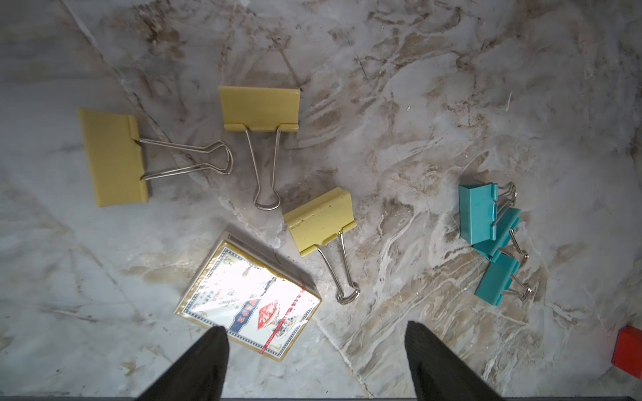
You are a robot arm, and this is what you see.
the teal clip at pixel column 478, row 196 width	3.2 cm
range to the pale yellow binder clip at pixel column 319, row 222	16.7 cm
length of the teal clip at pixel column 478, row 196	5.1 cm
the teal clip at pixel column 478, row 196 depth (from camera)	20.1 cm
